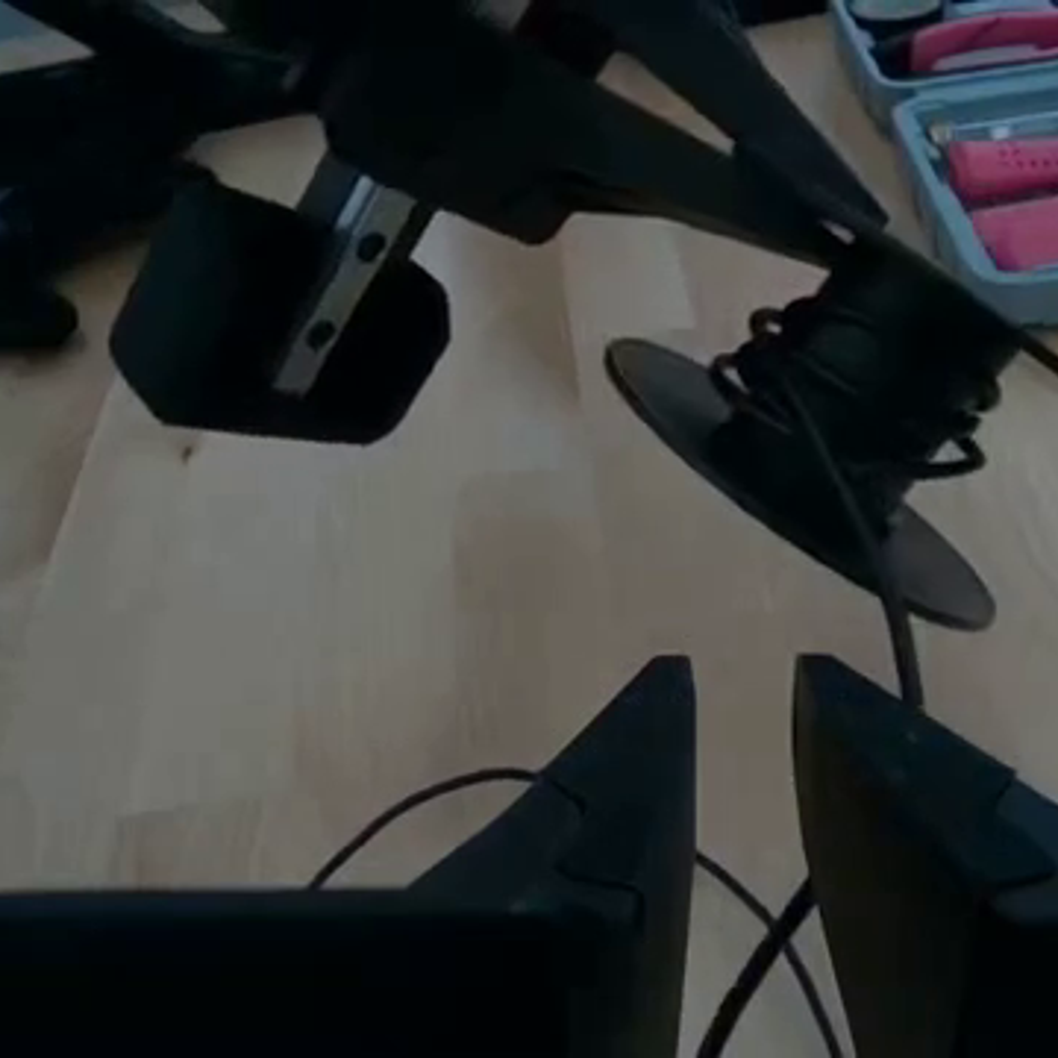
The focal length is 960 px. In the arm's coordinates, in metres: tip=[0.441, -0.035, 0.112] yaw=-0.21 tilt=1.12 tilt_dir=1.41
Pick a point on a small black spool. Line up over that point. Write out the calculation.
Small black spool: pixel (883, 354)
Where the gripper would land: (769, 1002)
Gap right in the image ~ 0.022 m
Gap up in the image ~ 0.046 m
Image right, in the arm's axes = (cos(yaw), sin(yaw)) = (cos(-0.21), sin(-0.21)) = (0.978, -0.208)
Image up, in the arm's axes = (-sin(yaw), cos(yaw)) = (0.208, 0.978)
Move = gap right * image right + gap up * image up = 0.022 * (0.978, -0.208) + 0.046 * (0.208, 0.978) = (0.031, 0.040) m
New position = tip + move = (0.441, -0.035) + (0.031, 0.040) = (0.472, 0.005) m
Length of the move = sqrt(0.031**2 + 0.040**2) = 0.051 m
Lined up before moving (within 0.02 m)? 0.051 >= 0.02, so no
